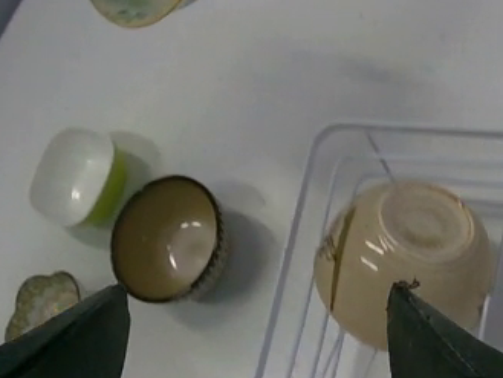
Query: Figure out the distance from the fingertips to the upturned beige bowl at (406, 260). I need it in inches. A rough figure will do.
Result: 8 inches
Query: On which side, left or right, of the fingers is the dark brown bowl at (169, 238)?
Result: Left
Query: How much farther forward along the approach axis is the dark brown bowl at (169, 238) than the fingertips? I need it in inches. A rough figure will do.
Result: 11 inches
